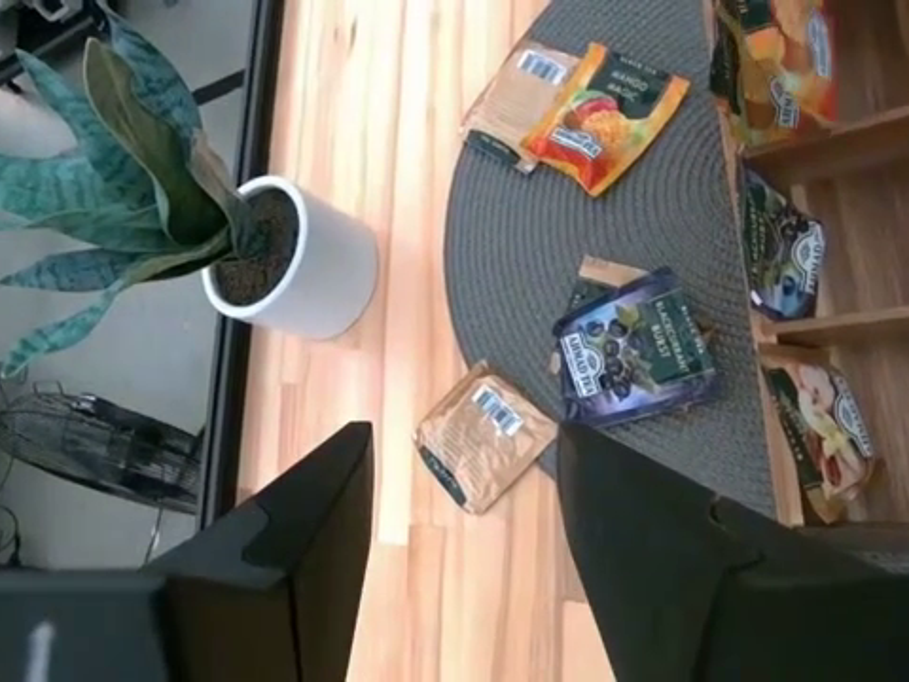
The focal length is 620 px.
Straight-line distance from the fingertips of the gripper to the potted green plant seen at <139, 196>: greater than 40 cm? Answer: No.
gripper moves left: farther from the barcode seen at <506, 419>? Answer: Yes.
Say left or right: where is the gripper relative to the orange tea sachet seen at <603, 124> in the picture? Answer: Left.
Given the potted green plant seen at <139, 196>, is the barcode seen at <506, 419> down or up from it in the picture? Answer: Down.
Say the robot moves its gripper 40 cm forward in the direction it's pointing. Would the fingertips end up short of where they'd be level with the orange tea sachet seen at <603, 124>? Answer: No.
